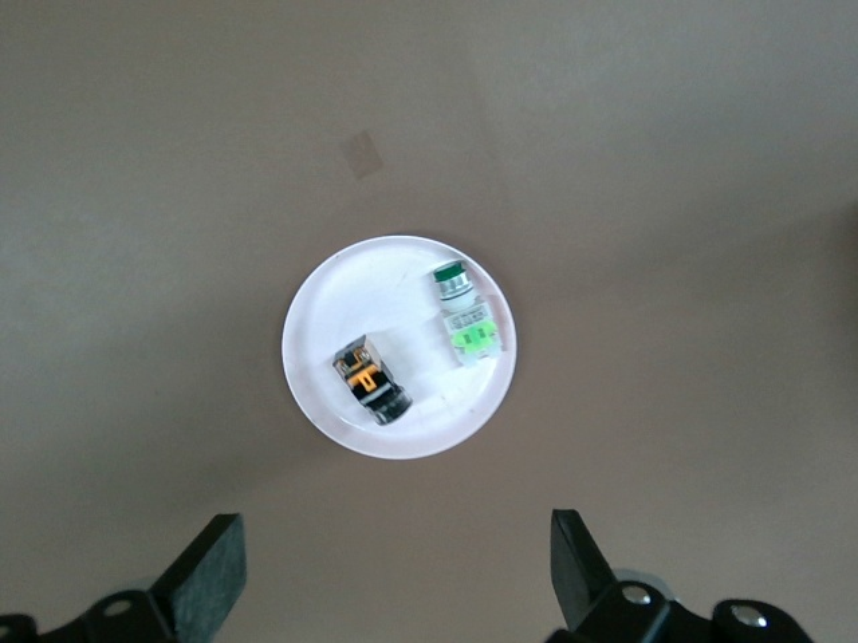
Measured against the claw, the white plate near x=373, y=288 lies left.
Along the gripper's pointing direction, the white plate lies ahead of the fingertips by 25.6 cm.
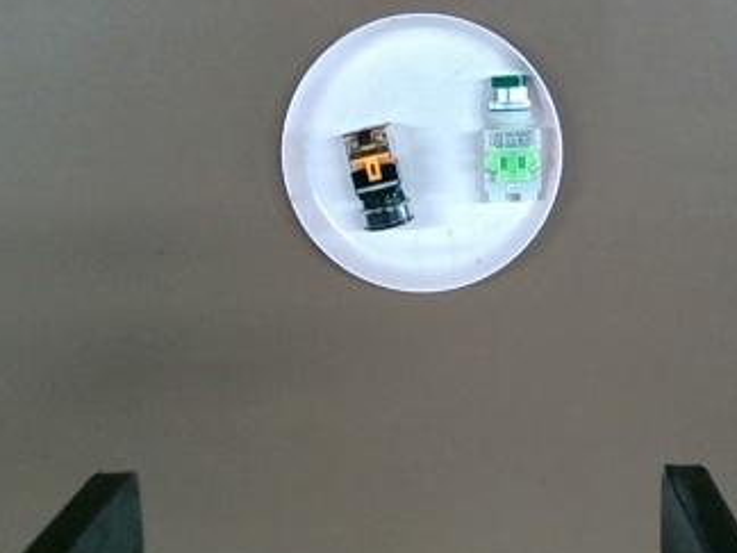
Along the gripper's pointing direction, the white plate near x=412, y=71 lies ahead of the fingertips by 43.4 cm.
